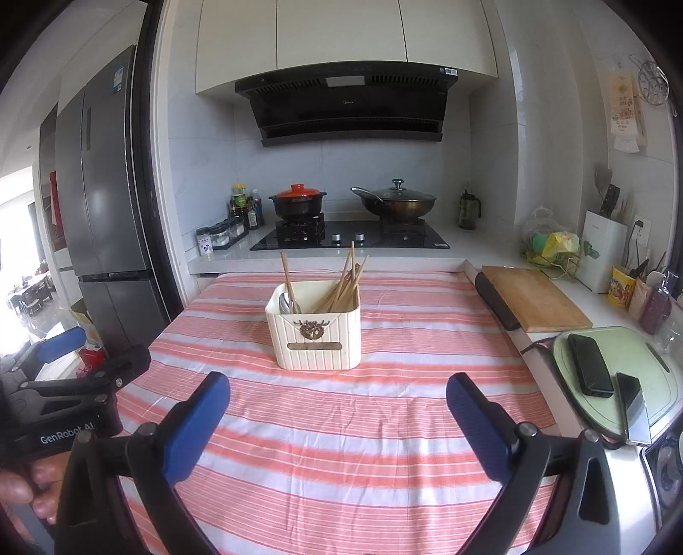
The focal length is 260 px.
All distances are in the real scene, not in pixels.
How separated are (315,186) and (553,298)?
1192mm

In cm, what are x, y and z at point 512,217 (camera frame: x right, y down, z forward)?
(66.5, -29.4, 80.0)

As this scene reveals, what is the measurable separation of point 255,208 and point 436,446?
1.307m

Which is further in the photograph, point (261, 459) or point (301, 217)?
point (301, 217)

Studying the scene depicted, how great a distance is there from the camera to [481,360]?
0.461 m

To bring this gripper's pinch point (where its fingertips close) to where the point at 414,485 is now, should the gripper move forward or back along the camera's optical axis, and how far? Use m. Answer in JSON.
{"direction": "forward", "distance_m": 0.136}

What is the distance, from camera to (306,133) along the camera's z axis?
3.561ft

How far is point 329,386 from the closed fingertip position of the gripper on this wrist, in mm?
337

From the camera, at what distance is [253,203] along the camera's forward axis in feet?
4.145

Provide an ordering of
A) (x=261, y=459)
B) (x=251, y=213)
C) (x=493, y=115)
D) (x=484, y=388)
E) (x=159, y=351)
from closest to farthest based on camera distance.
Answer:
(x=261, y=459), (x=484, y=388), (x=159, y=351), (x=493, y=115), (x=251, y=213)

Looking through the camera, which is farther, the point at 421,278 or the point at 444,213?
the point at 444,213

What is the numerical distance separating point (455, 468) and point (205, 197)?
49.34 inches

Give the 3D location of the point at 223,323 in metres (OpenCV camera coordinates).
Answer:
(-0.292, 0.072, 0.625)

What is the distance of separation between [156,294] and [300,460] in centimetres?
99.0

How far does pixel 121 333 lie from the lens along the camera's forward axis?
1.122m

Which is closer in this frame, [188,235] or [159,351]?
[159,351]

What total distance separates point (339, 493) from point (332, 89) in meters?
1.300

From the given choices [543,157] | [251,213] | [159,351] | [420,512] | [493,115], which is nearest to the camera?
[420,512]

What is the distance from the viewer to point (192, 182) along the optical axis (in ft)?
2.944

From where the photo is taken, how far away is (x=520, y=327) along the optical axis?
451 millimetres

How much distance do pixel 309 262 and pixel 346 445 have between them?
63.1 cm

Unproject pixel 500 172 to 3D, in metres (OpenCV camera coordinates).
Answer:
(0.672, -0.507, 0.842)

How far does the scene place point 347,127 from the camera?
3.452 feet

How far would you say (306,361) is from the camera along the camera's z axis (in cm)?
47.0

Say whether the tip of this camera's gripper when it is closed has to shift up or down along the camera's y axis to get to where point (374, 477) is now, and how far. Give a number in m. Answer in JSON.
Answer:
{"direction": "down", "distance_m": 0.206}

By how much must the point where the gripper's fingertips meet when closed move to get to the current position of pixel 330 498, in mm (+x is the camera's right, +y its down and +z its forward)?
(-9, 221, 131)

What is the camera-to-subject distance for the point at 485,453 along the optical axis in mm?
71
